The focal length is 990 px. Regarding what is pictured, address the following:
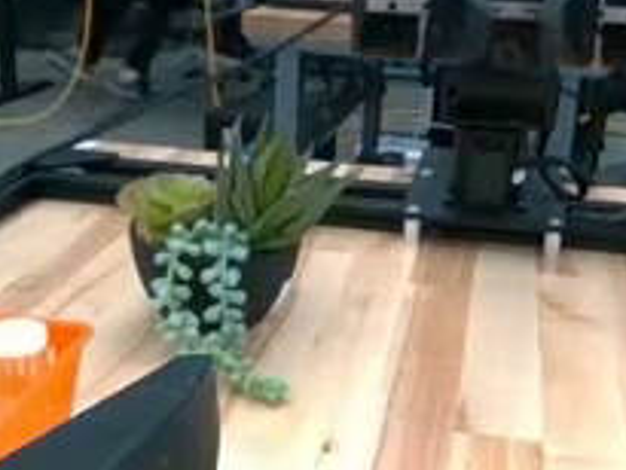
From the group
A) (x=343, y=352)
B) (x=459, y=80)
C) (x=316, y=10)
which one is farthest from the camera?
(x=316, y=10)

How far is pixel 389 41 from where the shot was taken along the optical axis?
595 mm

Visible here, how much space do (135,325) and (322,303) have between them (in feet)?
0.387

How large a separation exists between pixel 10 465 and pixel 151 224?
50.0cm

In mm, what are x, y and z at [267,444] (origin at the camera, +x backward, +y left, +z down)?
(-474, 21, 99)

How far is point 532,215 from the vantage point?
0.753m

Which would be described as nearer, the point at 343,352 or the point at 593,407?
the point at 593,407

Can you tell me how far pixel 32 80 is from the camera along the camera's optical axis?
172.20 inches

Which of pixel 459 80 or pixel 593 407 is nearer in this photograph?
pixel 593 407

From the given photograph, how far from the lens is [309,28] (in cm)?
202.9

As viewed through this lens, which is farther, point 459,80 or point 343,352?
point 459,80

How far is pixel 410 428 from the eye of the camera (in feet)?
1.617

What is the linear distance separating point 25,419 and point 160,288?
0.166 metres

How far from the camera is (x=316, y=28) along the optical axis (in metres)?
1.985

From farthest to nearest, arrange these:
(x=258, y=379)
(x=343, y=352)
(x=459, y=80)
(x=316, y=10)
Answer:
(x=316, y=10), (x=459, y=80), (x=343, y=352), (x=258, y=379)

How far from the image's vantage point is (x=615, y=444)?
18.92 inches

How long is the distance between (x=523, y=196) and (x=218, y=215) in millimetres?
310

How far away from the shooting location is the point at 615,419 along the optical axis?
50.4 cm

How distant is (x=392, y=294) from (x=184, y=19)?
3604 mm

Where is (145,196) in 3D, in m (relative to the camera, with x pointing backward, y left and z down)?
(-0.589, 0.097, -0.022)

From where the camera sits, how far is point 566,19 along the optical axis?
1.791 feet

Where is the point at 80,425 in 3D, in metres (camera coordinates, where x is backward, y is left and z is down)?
(-0.088, 0.020, 0.017)

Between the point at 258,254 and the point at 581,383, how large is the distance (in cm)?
19.5
